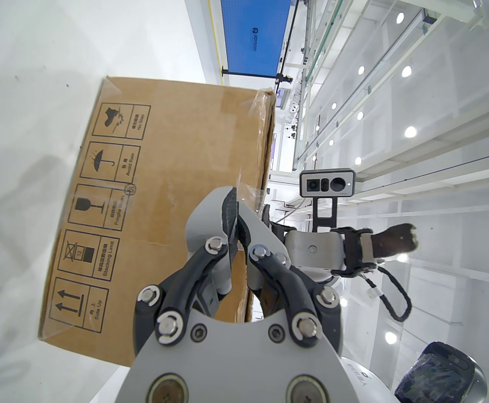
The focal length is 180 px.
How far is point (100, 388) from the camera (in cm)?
20.0
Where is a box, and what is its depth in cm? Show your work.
Location: (160, 144)
Opposite edges: (117, 363), (196, 84)
Apparent size = √((196 − 117)² + (363 − 84)²) = 290 px
Physical size ≈ 22.4 cm
Depth = focal length × physical size ÷ apparent size = 180 × 22.4 ÷ 290 = 13.9 cm
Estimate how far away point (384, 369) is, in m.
4.160
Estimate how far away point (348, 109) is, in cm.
512.8
